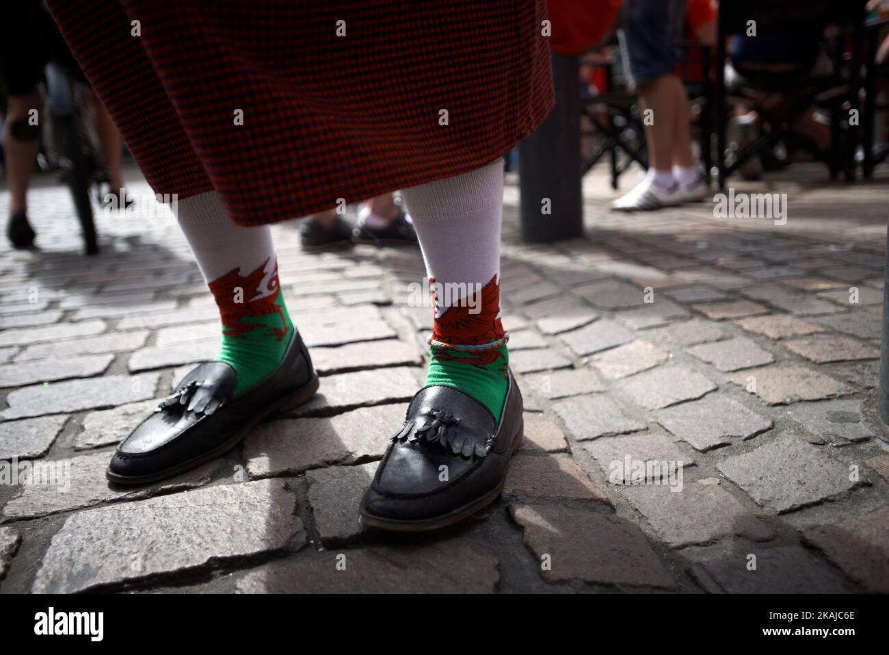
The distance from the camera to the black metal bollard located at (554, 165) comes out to 1917 mm.
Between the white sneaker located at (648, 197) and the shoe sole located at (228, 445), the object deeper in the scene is the white sneaker.
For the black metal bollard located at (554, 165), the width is 140 mm.
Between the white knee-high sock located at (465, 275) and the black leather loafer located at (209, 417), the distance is 318 mm.
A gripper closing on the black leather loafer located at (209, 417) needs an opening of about 92 mm.
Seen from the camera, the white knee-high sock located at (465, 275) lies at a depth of 843 mm.
